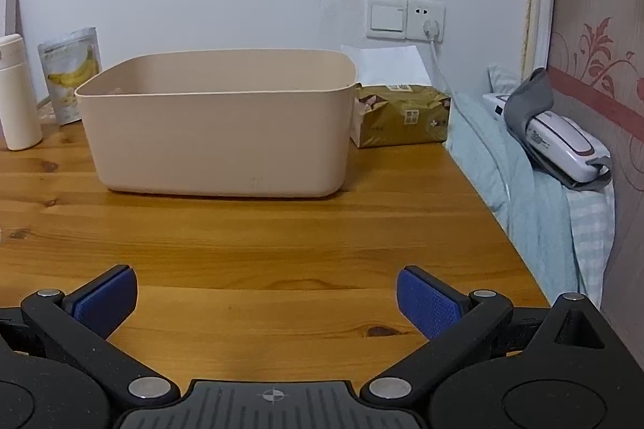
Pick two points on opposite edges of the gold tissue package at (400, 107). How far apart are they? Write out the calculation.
Real size ≈ 8.1 cm
Opposite edges: (400, 144), (401, 84)
Apparent size = √((401 − 400)² + (144 − 84)²) = 60 px
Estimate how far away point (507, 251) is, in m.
0.324
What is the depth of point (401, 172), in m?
0.463
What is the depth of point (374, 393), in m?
0.056
